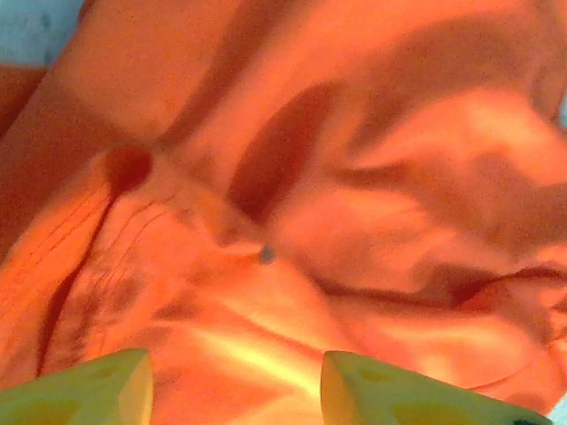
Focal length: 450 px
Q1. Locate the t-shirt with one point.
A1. 321,166

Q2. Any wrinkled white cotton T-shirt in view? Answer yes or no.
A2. no

